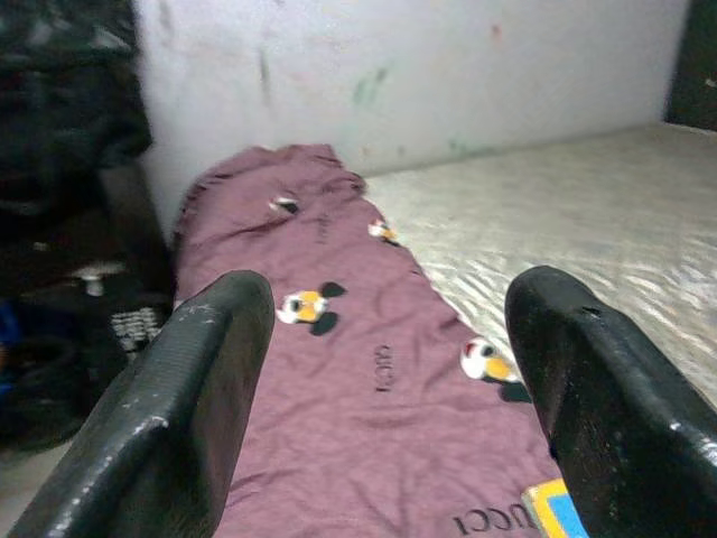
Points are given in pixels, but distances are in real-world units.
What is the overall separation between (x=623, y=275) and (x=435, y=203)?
51.5 cm

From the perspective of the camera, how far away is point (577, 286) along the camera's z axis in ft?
0.284

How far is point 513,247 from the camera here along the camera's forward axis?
0.961 m

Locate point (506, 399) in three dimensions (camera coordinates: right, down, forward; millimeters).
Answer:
(184, 166, 576)

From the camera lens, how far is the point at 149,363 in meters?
0.064

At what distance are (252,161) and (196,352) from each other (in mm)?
1294

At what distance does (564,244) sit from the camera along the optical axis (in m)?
0.944

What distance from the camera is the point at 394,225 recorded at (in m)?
1.114

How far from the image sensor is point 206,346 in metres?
0.068

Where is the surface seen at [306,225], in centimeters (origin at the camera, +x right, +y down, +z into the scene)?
(-13.0, -10.0, 108.0)

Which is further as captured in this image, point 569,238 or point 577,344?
point 569,238

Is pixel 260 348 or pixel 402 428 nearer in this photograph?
pixel 260 348

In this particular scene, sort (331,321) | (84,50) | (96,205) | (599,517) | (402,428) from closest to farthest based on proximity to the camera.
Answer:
(599,517) < (402,428) < (331,321) < (96,205) < (84,50)

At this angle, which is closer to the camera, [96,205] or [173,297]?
[96,205]

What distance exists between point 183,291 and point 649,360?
0.982 meters

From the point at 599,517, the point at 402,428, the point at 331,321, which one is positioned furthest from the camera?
the point at 331,321

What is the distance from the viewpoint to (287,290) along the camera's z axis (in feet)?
2.820

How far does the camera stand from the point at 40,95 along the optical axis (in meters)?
0.842

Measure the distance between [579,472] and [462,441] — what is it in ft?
1.578

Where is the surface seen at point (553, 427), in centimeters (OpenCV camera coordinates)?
(3.5, 2.9, 8.2)

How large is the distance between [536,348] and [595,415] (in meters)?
0.022

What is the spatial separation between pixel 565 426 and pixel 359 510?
44.9cm

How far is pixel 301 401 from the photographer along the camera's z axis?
614mm
